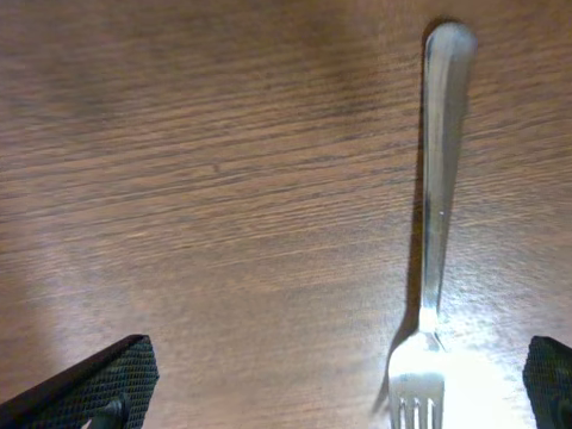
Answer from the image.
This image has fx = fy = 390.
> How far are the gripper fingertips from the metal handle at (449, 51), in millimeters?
Approximately 115 millimeters.
